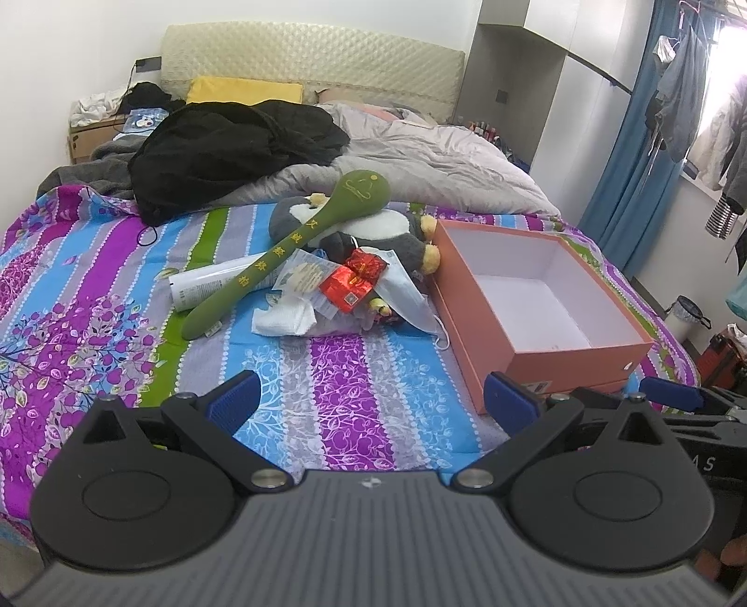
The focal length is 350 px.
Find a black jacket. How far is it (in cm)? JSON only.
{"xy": [224, 149], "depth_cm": 66.9}
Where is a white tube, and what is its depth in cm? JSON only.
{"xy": [210, 279], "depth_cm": 50.0}
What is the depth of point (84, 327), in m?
0.409
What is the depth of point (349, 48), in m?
1.665
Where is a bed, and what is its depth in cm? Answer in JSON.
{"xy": [336, 388], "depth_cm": 44.6}
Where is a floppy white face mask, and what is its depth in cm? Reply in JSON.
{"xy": [402, 298], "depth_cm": 52.1}
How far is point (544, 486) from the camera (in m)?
0.053
